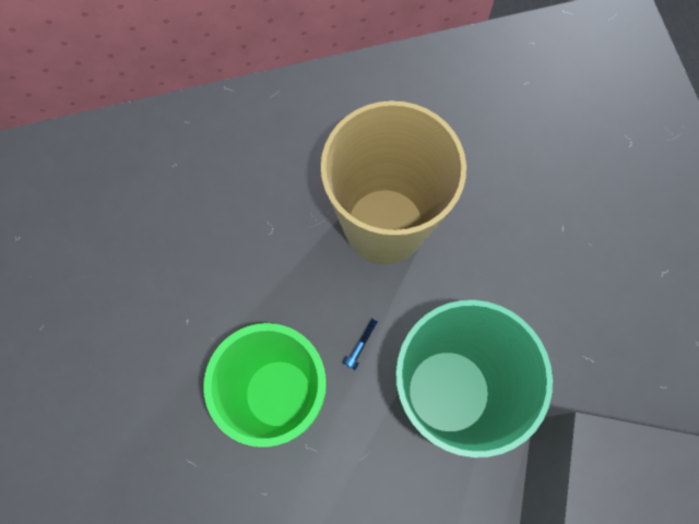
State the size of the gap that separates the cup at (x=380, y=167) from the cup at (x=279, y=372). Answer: 2.9 in
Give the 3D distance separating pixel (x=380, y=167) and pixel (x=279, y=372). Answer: 6.6 in
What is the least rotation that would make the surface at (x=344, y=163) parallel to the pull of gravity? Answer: 7 degrees
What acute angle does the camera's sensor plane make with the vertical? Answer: 74 degrees
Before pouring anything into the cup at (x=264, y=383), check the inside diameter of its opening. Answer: 2.6 in
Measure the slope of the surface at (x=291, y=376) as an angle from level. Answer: 0 degrees
